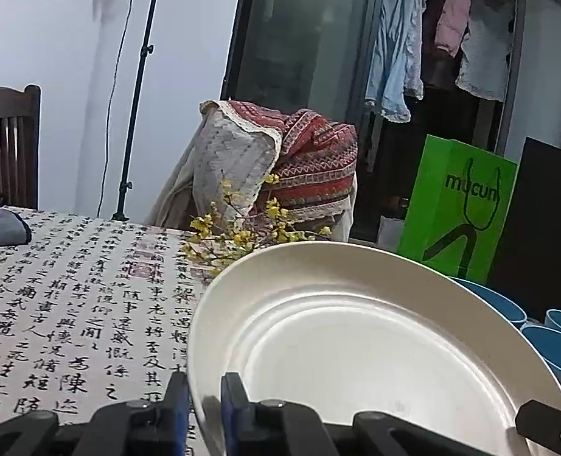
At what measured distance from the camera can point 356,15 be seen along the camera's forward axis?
2174mm

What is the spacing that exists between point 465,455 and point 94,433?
0.07 meters

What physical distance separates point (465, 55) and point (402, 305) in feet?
10.84

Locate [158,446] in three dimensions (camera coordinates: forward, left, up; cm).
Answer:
(8.3, 2.4, -4.5)

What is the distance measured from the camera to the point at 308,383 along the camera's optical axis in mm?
185

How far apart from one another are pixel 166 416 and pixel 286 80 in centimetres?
225.6

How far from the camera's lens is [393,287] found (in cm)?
25.0

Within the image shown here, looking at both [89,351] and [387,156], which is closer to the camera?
[89,351]

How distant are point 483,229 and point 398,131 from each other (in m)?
3.22

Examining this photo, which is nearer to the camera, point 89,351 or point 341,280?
point 341,280

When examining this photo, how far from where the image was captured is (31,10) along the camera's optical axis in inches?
40.33

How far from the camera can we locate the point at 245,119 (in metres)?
1.32

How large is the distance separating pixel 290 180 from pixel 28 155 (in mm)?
740

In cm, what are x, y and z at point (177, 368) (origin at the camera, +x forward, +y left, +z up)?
(38.1, 8.9, -12.3)

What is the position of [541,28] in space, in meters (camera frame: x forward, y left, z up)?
(2.364, -1.714, 1.292)

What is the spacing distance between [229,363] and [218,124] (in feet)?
3.85

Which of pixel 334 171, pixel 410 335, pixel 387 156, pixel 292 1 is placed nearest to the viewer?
pixel 410 335

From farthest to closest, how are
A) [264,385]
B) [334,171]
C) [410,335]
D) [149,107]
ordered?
[149,107] → [334,171] → [410,335] → [264,385]

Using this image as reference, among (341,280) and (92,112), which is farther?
(92,112)

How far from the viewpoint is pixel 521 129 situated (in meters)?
2.48

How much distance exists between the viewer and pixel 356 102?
7.419ft

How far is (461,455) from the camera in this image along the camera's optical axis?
0.239 ft

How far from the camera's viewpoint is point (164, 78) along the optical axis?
185.8 centimetres
